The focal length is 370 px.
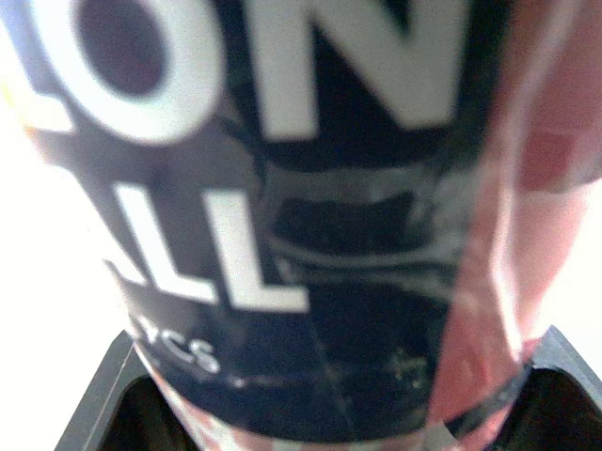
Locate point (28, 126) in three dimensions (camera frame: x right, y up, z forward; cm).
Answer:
(-3.2, 1.2, 4.3)

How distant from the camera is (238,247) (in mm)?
43

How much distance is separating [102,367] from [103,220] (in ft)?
0.097

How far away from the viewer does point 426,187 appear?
0.129 ft

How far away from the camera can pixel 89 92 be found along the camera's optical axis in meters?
0.038

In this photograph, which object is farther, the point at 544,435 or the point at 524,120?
the point at 544,435

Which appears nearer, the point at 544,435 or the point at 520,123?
the point at 520,123

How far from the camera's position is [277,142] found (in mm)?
37

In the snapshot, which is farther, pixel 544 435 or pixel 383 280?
pixel 544 435

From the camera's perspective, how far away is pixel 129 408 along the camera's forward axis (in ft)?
0.192

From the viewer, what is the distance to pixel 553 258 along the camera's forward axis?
0.054m

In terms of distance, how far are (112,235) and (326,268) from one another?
0.027m

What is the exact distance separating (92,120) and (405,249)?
37 mm

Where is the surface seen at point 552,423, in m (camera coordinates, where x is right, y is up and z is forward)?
(0.043, -0.034, 0.063)

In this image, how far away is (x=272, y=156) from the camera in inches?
1.47

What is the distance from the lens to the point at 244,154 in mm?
38

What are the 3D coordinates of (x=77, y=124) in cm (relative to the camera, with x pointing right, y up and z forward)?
(-2.5, 1.1, 4.0)

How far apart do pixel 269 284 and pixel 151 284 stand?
0.65 inches

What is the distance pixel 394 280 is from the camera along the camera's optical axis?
4.4 cm

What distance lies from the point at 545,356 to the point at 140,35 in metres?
0.073
